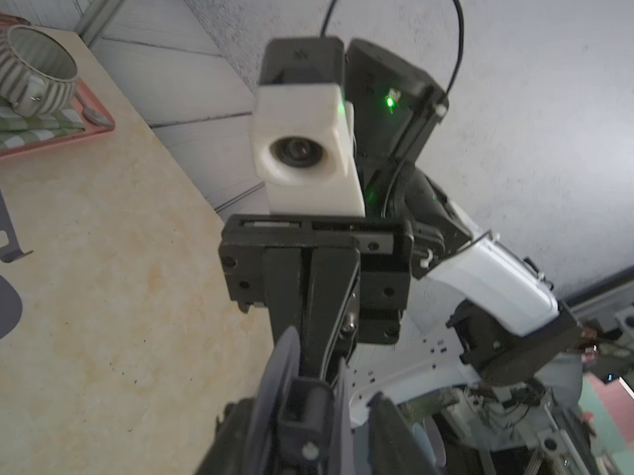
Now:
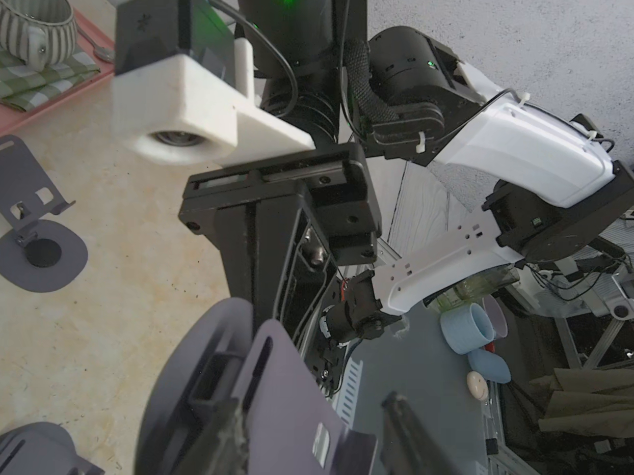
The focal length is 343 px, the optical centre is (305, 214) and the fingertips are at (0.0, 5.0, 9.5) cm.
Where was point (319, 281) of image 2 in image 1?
[345, 350]
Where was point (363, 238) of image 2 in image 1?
[389, 315]
